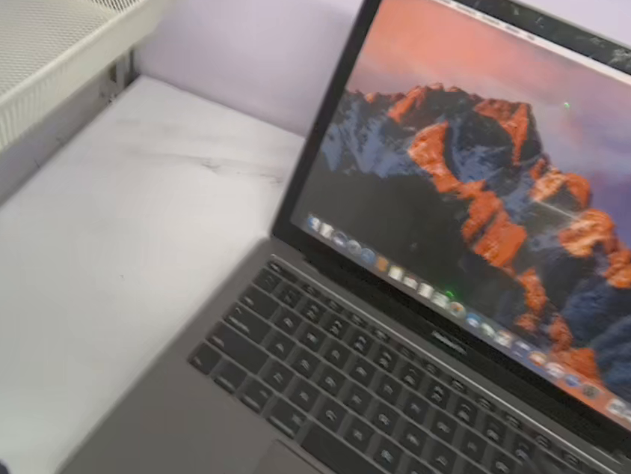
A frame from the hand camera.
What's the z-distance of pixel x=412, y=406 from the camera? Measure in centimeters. I'd estimate 32.7 cm.
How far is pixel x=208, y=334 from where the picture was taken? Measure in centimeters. Close to 32.3 cm.
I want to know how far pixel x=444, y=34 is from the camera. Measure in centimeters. Maybe 31.5 cm.
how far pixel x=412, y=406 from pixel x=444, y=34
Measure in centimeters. The distance is about 21.8 cm.
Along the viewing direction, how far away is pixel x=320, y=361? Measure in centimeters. Its depth is about 33.0 cm.
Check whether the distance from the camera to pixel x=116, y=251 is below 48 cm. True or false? True
